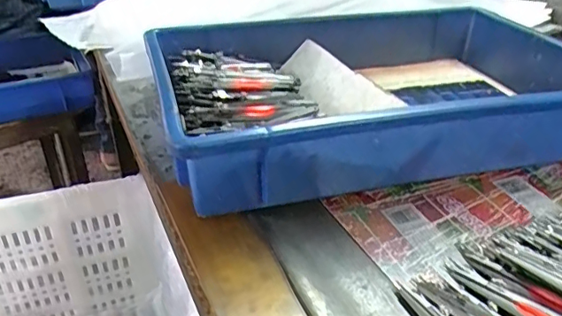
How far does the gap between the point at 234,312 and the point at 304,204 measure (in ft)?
0.395

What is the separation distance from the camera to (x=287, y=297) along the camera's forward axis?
327 millimetres

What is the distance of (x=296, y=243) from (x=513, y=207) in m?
0.186

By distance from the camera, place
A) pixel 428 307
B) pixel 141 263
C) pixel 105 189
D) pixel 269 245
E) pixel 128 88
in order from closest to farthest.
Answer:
1. pixel 428 307
2. pixel 269 245
3. pixel 128 88
4. pixel 105 189
5. pixel 141 263

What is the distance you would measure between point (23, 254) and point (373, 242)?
481 mm

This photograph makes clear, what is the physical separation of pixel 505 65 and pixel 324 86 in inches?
9.36

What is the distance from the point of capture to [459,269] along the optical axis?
0.344 meters

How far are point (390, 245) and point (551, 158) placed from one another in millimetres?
200

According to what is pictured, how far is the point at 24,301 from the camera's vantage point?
68.3 cm

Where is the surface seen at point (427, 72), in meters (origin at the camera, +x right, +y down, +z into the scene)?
(0.185, -0.108, 0.650)

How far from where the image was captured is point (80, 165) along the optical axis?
1.103 m

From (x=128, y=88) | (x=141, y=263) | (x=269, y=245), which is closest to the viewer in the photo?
(x=269, y=245)

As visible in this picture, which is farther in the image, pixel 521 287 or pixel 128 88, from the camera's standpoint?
pixel 128 88

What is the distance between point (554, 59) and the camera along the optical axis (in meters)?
0.539

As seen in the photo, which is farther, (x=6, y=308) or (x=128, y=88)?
(x=6, y=308)

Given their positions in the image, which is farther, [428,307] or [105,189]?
[105,189]

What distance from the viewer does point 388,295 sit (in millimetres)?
331

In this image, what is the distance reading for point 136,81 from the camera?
574 mm

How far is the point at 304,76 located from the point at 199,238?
267mm

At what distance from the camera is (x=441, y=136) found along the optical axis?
41.4 cm

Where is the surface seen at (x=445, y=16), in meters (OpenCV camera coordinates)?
(0.208, -0.178, 0.653)

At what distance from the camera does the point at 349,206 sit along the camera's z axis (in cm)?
41.2

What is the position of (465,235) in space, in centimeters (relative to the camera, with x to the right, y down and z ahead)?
(13.9, 5.9, 38.2)
